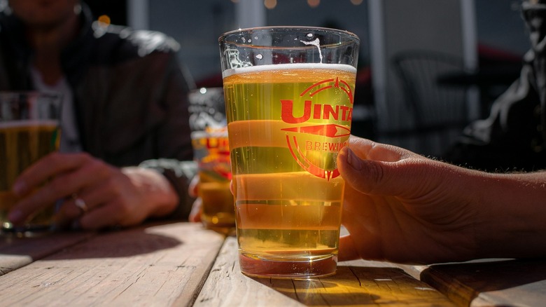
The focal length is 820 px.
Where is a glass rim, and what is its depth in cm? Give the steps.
Location: (288, 29)
Endpoints: (223, 33), (359, 38)
Span in pixels = sqrt((359 - 223)^2 + (38 - 33)^2) = 136 px
True span: about 8.7 cm
Depth = focal length * true span / span in pixels = 820 * 8.7 / 136 = 52.5 cm
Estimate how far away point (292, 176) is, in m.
0.50
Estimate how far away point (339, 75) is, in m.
0.51
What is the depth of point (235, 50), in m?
0.52
